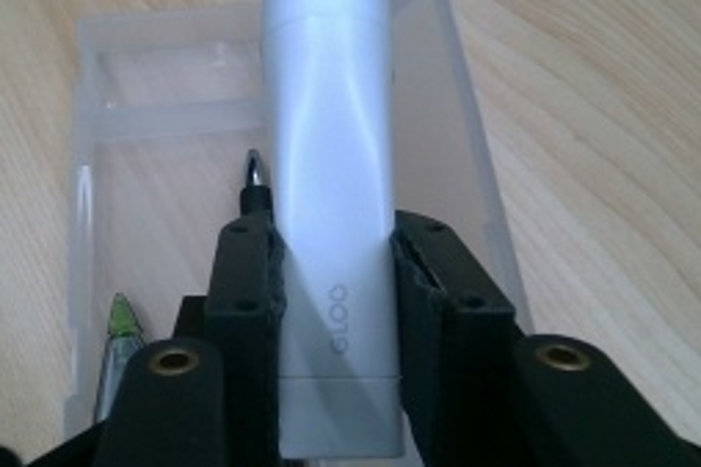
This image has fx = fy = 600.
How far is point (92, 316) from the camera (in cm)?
20.2
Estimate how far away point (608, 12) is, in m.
0.249
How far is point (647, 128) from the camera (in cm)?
22.9
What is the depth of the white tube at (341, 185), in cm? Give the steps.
Real size ≈ 1.8 cm
Opposite edges: (278, 187), (391, 185)
Size in pixels = √((391 − 278)² + (187 − 185)²) = 113 px
Distance from the camera = focal length × real size ÷ size in pixels = 600 × 1.8 ÷ 113 = 9.6 cm
